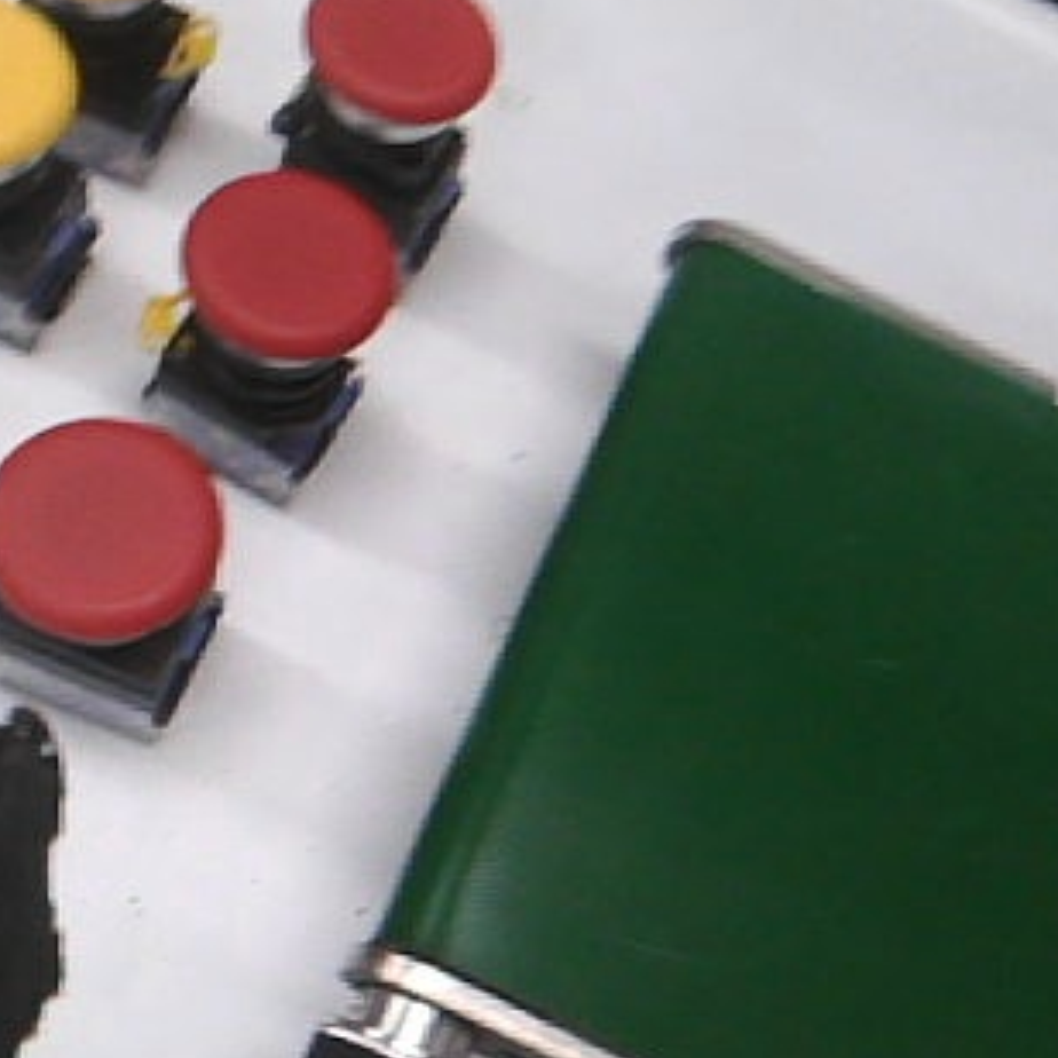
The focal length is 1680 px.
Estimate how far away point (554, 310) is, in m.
0.391
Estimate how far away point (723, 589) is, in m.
0.299
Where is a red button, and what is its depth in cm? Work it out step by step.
Pixel: (104, 513)
Edge pixels: (101, 420), (101, 644)
Size in pixels = 644 − 420 = 224 px
Actual size ≈ 3.7 cm
Depth = focal length × actual size / size in pixels = 1680 × 3.7 / 224 = 27.8 cm
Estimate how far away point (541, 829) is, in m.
0.272
